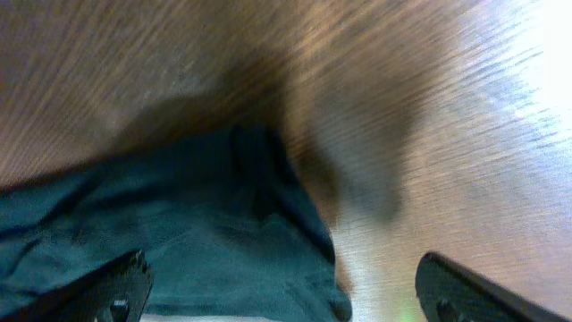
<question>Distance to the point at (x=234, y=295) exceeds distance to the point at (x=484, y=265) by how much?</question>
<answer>The extra depth of the point at (x=234, y=295) over the point at (x=484, y=265) is 5.0 centimeters.</answer>
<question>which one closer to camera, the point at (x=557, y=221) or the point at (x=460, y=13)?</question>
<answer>Looking at the point at (x=557, y=221) and the point at (x=460, y=13), what sits nearer the lens is the point at (x=460, y=13).</answer>
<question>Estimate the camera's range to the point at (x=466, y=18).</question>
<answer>In this image, the depth of the point at (x=466, y=18) is roughly 6.3 centimeters.</answer>
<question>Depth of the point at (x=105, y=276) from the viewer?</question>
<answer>Relative to the camera, the point at (x=105, y=276) sits at a depth of 7.3 centimeters.</answer>
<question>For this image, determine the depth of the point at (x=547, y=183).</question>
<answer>The z-distance from the camera to the point at (x=547, y=183) is 8.3 centimeters.</answer>
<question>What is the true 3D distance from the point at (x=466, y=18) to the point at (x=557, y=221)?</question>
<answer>The straight-line distance between the point at (x=466, y=18) and the point at (x=557, y=221) is 7.4 centimeters.</answer>
